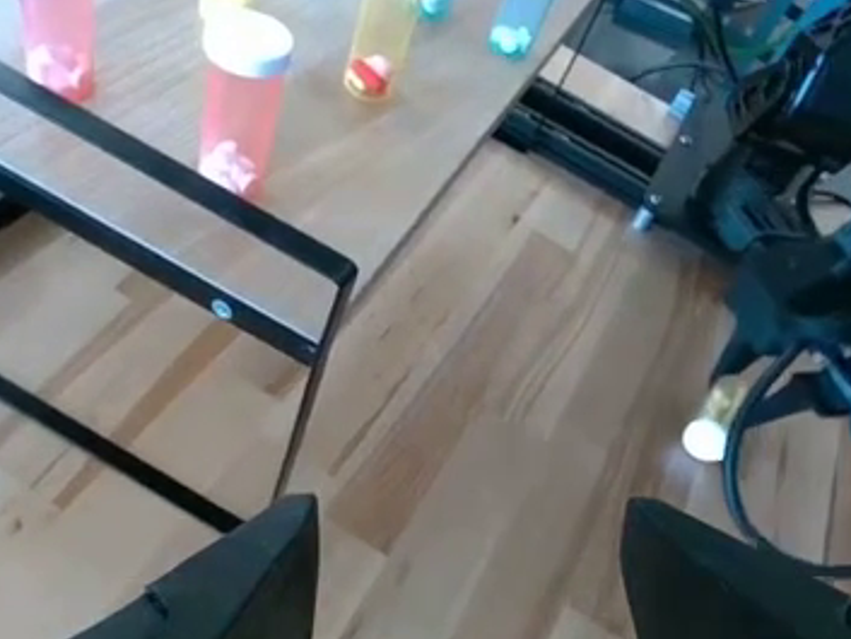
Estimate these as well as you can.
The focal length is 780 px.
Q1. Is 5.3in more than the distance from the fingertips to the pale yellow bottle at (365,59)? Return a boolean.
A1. false

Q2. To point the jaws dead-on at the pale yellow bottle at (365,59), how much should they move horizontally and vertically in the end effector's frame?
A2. left: 1.3in, up: 3.1in

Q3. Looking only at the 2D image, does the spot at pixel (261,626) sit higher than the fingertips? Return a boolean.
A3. false

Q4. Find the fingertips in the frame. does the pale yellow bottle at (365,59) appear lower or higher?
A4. higher

